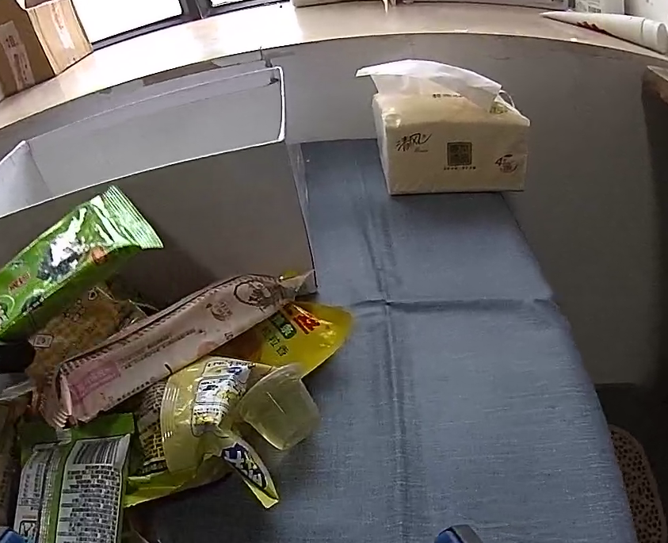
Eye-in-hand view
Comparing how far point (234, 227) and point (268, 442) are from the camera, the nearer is point (268, 442).
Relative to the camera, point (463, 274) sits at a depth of 14.1 inches.
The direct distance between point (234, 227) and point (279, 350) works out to 3.4 inches.
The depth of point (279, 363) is 11.4 inches.
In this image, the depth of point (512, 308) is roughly 12.8 inches.
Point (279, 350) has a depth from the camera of 11.5 inches.
